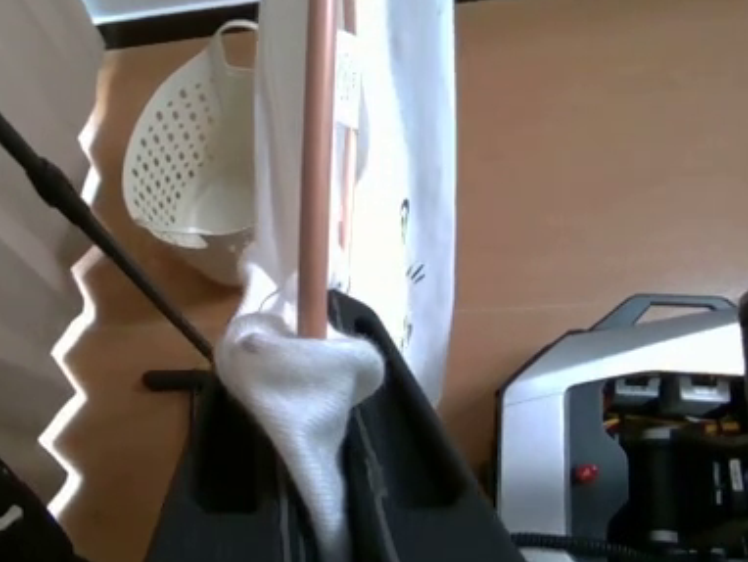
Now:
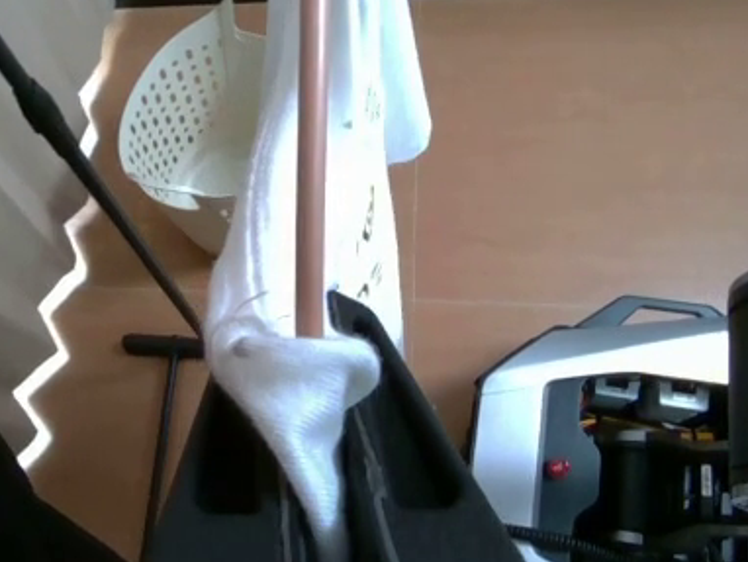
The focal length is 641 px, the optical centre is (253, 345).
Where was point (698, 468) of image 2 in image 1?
[726, 463]
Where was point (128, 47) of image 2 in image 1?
[123, 88]
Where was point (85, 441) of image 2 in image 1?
[113, 478]
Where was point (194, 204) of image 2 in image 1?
[202, 243]
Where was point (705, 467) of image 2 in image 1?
[734, 461]
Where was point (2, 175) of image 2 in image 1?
[13, 230]
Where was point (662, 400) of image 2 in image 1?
[684, 395]
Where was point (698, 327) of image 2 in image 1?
[712, 321]
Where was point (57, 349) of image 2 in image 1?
[75, 391]
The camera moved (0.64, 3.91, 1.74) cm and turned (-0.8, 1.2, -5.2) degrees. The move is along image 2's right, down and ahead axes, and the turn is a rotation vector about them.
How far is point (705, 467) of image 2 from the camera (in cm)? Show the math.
Same point in image 1: (734, 461)
Lens distortion: small
Without the rotation = (734, 461) rotated by (0.8, -1.2, 5.2) degrees = (700, 492)
Disparity in y = 492 − 467 = 25 px
Pixels from centre = 492 − 345 = 147 px
Depth = (focal length × move down − pixels from centre × move ahead) ÷ disparity = (641 × 3.91 − 147 × 1.74) ÷ 25 = (2506.31 − 255.78) ÷ 25 = 2250.53 ÷ 25 = 90.0 cm
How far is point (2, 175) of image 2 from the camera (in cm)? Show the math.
Same point in image 1: (13, 230)
Lens distortion: small
Without the rotation = (13, 230) rotated by (0.8, -1.2, 5.2) degrees = (9, 198)
Disparity in y = 198 − 175 = 23 px
Pixels from centre = 198 − 345 = -147 px
Depth = (focal length × move down − pixels from centre × move ahead) ÷ disparity = (641 × 3.91 − (-147) × 1.74) ÷ 23 = (2506.31 − (-255.78)) ÷ 23 = 2762.09 ÷ 23 = 120.1 cm
